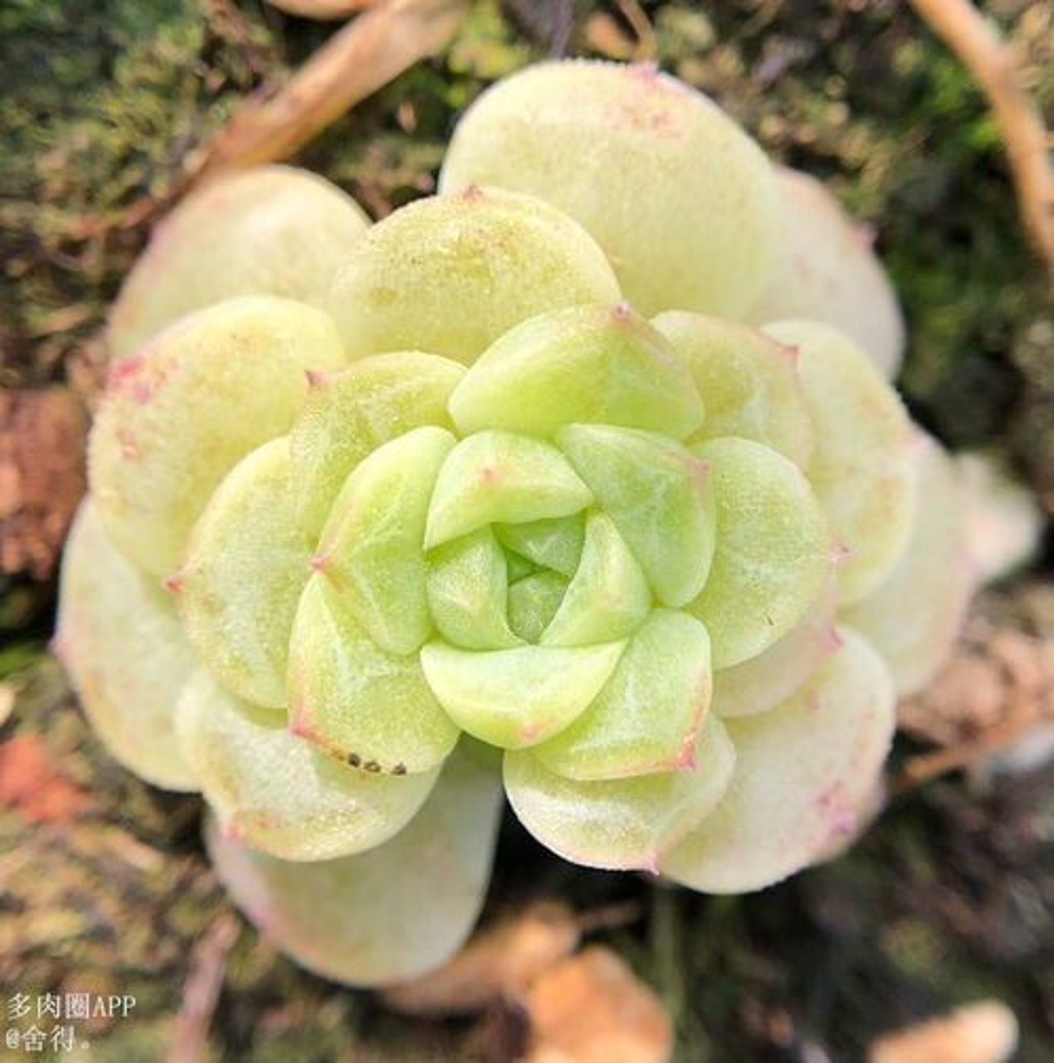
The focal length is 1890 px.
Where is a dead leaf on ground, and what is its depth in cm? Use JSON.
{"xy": [493, 964], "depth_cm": 14.5}
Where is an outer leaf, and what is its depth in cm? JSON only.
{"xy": [630, 178], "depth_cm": 11.8}
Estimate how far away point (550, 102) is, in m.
0.119
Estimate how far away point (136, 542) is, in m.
0.119
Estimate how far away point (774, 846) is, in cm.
11.9
